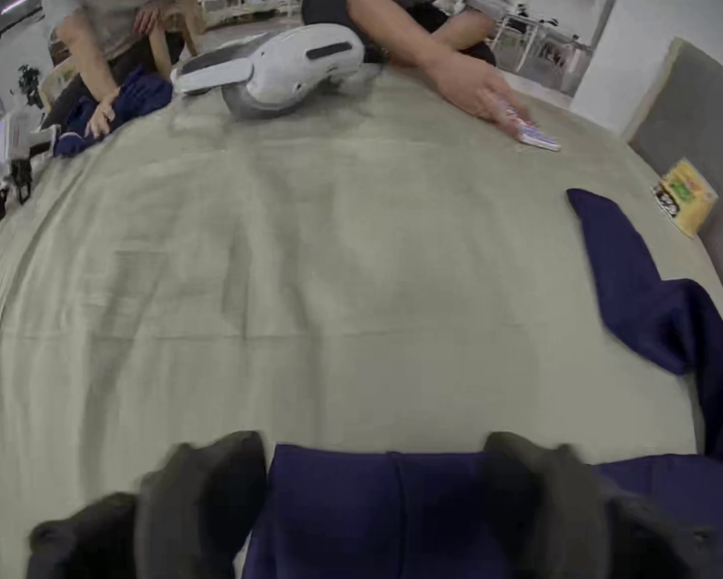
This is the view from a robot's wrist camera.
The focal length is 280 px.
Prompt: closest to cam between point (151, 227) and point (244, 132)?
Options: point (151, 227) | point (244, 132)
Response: point (151, 227)

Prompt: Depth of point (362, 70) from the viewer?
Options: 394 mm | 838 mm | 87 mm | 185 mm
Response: 394 mm

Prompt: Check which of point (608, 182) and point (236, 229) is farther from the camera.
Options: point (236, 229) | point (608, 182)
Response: point (608, 182)

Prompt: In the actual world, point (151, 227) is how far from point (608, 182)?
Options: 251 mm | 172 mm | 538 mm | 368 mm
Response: 538 mm

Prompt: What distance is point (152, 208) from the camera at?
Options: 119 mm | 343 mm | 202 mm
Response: 202 mm

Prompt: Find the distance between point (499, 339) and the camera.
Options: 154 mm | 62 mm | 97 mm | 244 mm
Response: 154 mm

